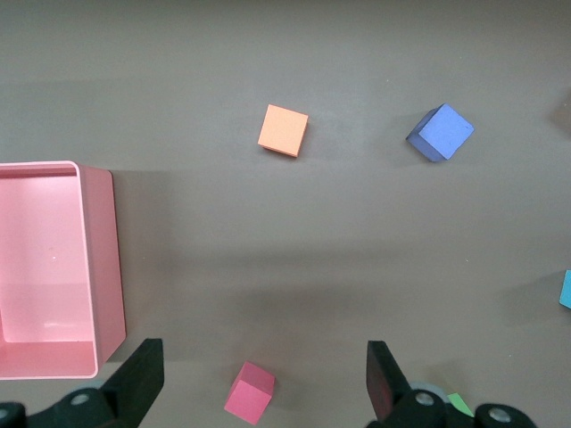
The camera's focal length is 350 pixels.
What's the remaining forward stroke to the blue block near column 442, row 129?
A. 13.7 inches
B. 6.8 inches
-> A.
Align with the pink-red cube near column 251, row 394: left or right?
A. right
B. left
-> B.
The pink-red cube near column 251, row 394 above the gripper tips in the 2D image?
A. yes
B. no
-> B.
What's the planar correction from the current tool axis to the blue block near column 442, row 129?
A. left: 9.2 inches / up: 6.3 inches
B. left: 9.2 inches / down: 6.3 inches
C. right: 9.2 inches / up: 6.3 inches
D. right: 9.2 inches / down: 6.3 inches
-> C.
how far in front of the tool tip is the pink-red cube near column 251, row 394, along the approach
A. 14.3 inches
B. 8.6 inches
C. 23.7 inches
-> A.
